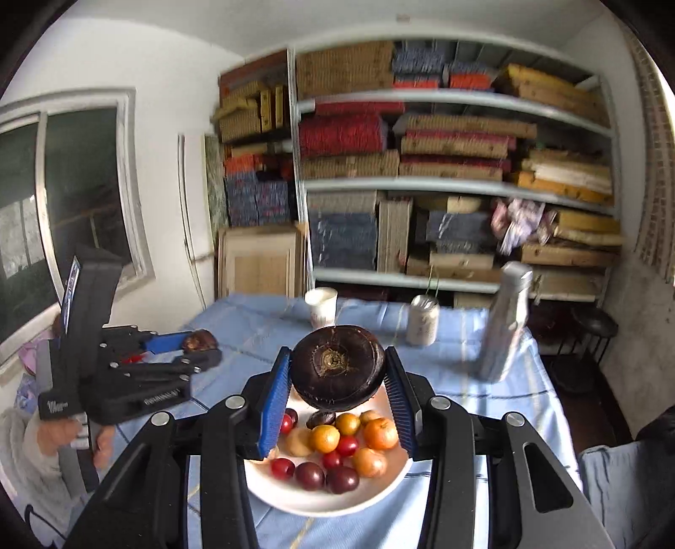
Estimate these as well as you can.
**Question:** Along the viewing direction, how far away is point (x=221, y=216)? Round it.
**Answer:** Close to 164cm.

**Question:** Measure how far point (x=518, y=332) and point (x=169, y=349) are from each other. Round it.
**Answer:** Best guess: 48cm.

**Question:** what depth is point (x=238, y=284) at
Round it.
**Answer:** Roughly 157cm.

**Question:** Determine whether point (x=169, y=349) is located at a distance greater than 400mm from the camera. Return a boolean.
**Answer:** False

